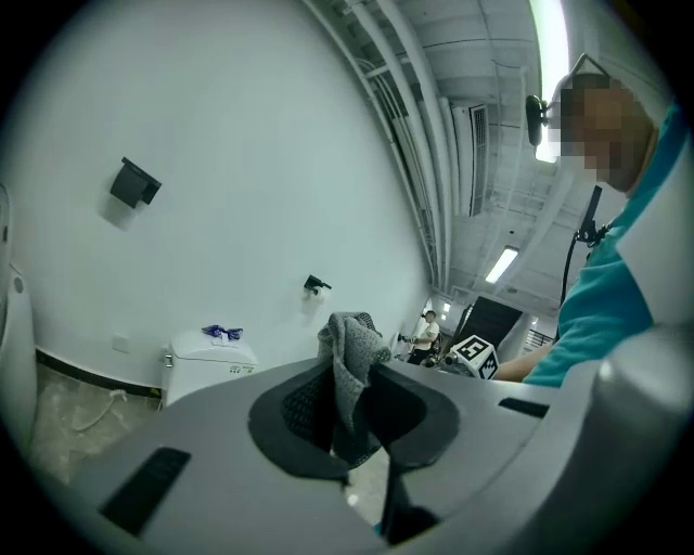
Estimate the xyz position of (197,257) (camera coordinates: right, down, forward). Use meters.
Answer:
(-0.674, -0.097, 0.597)

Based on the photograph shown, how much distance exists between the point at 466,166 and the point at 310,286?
178.6cm

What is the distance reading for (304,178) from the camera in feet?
2.858

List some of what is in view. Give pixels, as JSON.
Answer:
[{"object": "cloth", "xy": [348, 352]}, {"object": "distant person", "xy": [428, 326]}]

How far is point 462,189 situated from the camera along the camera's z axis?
142.3 cm

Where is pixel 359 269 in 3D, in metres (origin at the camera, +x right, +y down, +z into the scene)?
(0.134, -0.088, 1.563)

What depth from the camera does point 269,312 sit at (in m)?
0.979

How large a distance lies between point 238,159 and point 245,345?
2.857ft

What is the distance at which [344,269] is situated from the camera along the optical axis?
55.18 inches

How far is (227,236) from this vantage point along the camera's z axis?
67.5 centimetres

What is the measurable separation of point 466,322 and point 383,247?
411.7 centimetres

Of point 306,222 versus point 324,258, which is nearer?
point 306,222

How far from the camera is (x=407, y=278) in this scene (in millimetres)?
2566

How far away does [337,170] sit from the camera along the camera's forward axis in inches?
40.36

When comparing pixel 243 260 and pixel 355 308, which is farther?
pixel 355 308

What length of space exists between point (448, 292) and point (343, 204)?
4.279 meters

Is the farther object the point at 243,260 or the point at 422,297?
the point at 422,297

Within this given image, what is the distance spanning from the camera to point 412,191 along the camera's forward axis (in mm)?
1738
